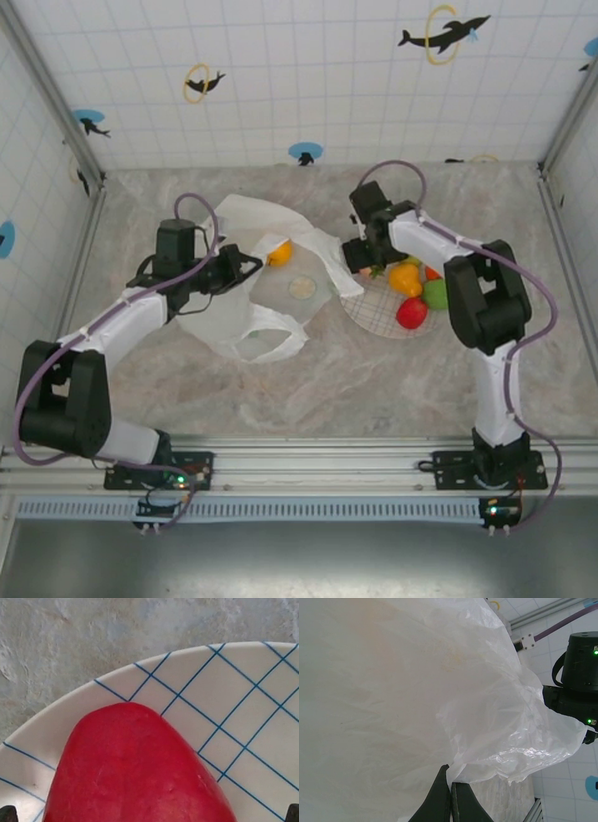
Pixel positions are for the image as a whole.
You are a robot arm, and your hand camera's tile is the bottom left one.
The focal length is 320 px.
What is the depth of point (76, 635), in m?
0.117
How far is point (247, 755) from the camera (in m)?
0.116
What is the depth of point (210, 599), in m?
0.117
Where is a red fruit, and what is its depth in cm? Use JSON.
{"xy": [142, 795], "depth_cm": 8.0}
